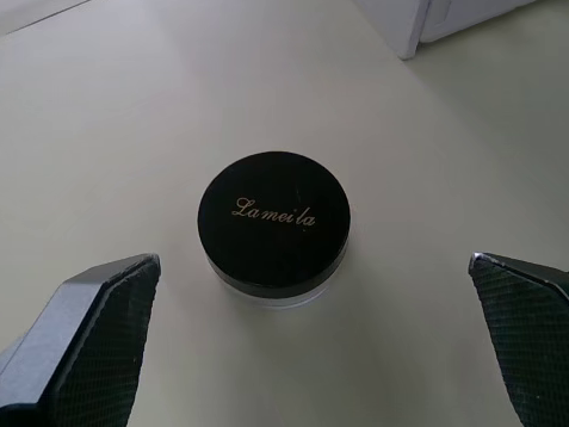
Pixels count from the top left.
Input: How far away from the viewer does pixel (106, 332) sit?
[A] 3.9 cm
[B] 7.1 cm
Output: B
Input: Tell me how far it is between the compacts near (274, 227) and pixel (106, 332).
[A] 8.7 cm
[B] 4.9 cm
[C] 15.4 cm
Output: A
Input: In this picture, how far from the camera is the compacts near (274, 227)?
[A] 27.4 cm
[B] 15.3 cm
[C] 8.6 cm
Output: B
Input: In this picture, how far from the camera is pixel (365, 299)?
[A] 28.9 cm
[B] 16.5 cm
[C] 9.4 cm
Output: B
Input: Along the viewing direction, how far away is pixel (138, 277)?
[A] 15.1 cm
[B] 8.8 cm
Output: B
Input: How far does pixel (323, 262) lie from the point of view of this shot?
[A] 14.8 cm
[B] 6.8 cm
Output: A
